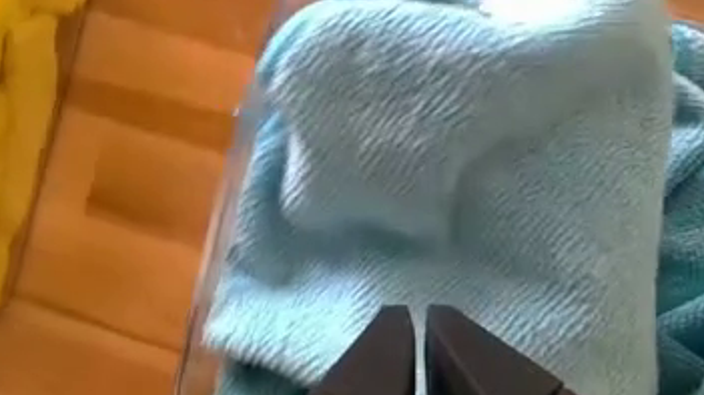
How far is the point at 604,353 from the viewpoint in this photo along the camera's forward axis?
147 millimetres

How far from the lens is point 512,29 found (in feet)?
0.482

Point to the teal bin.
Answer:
(235, 179)

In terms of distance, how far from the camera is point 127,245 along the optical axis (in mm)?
290

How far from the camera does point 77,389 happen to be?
11.47 inches

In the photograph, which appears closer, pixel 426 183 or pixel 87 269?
pixel 426 183

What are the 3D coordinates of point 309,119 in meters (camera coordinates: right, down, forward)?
(-0.010, -0.018, 0.153)

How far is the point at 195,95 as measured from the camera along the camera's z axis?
0.288 metres

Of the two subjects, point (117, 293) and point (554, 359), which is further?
point (117, 293)

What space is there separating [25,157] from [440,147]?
198 millimetres

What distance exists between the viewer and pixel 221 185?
28.7cm

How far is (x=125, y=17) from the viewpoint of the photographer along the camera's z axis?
0.950 ft

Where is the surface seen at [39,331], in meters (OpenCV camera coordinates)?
(-0.141, 0.061, 0.292)

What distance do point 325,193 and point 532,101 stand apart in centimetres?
5.2

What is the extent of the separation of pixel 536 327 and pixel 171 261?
18.6cm

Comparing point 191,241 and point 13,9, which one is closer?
point 13,9

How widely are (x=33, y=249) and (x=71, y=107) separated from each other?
6.6cm

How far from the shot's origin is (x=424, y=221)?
156mm
